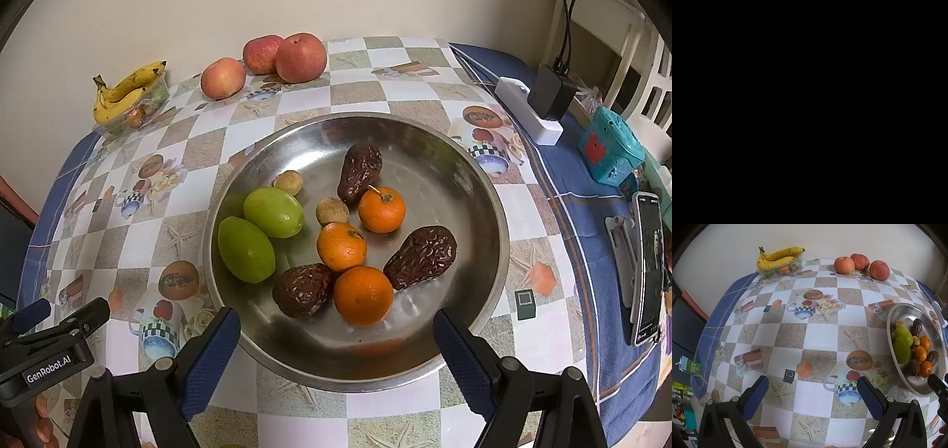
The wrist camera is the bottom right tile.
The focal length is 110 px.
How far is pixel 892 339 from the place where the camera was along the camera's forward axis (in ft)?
0.599

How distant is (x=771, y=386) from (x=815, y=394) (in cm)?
8.9

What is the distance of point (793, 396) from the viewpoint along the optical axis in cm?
17.7

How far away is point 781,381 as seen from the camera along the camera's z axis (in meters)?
0.191

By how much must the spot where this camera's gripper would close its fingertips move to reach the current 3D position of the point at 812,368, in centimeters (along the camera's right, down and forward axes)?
(0.1, 0.9, 6.3)

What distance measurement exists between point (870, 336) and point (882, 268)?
262 millimetres

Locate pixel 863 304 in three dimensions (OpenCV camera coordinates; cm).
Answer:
(13.1, -10.2, 23.3)

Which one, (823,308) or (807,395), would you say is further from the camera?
(823,308)

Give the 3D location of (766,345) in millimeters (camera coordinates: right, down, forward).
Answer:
(-104, 0, 230)

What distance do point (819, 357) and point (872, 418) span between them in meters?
0.161

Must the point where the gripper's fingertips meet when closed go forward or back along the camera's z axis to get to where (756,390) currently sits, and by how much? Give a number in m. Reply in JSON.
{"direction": "back", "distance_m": 0.052}

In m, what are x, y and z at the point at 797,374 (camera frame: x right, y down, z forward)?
(-0.028, 0.055, 0.193)

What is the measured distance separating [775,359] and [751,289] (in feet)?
1.168

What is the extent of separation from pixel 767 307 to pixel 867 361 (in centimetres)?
29.3

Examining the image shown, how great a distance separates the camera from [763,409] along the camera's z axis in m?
0.172

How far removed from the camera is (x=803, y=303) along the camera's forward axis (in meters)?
0.263

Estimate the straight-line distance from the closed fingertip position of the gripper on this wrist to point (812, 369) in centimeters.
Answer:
6.4

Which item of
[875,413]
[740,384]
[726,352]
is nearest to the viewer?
[875,413]

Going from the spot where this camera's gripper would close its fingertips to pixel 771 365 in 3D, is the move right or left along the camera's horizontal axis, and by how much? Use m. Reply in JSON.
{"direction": "left", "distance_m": 0.084}

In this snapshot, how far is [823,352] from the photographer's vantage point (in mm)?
204

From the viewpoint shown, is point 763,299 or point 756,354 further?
point 763,299

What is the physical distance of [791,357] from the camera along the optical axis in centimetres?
20.9

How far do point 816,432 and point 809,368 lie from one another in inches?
4.97

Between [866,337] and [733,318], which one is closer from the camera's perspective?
[866,337]

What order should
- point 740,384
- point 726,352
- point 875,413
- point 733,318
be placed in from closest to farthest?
point 875,413, point 740,384, point 726,352, point 733,318

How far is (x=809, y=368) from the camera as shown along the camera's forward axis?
0.637 ft

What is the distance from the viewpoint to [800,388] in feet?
0.597
